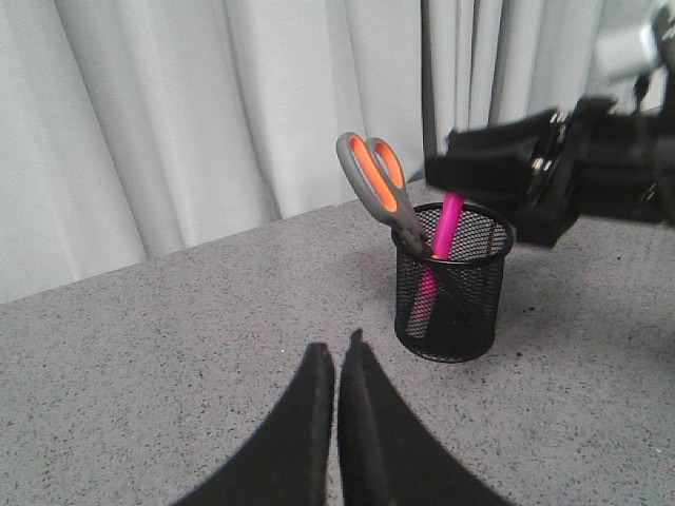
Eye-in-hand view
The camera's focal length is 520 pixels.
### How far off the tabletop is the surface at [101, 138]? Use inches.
It's 5.3 inches up.

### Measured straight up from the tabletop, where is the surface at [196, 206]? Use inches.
It's 1.8 inches up.

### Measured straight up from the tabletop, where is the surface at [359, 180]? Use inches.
It's 5.5 inches up.

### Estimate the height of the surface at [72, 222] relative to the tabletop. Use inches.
It's 2.7 inches up.

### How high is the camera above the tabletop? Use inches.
It's 11.7 inches up.

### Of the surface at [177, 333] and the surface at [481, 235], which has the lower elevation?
The surface at [177, 333] is lower.

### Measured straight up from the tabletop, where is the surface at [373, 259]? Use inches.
Its height is 0.0 inches.

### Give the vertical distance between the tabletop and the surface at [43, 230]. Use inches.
It's 2.4 inches up.

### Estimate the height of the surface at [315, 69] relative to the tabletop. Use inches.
Its height is 6.5 inches.

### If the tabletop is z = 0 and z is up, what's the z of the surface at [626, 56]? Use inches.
Its height is 9.2 inches.

